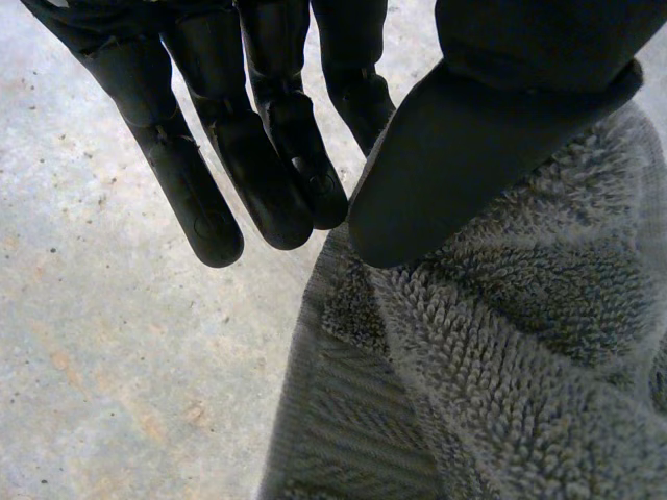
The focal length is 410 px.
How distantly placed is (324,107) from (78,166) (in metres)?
0.40

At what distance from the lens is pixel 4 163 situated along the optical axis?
0.60 meters

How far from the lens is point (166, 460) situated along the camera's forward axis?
56.7 centimetres

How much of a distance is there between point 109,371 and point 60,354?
0.234 ft

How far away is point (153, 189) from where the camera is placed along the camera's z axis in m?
0.63

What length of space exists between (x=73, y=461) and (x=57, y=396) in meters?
0.09

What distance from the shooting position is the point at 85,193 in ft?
2.02

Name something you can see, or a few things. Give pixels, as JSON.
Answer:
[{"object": "towel", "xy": [521, 365]}]

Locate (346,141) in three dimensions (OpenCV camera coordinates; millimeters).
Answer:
(21, -192, 699)

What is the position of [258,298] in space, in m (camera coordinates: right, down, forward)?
(-0.118, 0.071, 0.642)

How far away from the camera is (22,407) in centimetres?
55.2

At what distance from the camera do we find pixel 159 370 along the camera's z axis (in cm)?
59.2

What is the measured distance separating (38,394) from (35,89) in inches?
18.06

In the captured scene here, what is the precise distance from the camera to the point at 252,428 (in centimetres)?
59.7

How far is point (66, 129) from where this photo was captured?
2.054 ft
